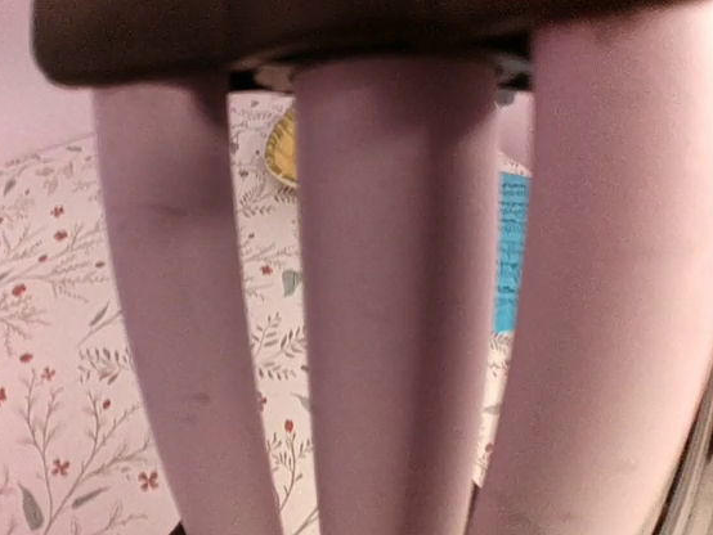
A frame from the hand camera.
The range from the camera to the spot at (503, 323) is 38.5 centimetres.
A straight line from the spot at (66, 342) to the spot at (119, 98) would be 31.8 centimetres long.
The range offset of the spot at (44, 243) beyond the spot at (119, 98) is 29.9 centimetres.
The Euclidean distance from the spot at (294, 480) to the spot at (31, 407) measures 19.4 centimetres.
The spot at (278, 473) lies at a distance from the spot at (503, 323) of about 23.7 centimetres.
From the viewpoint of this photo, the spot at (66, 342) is 28.4 centimetres away.
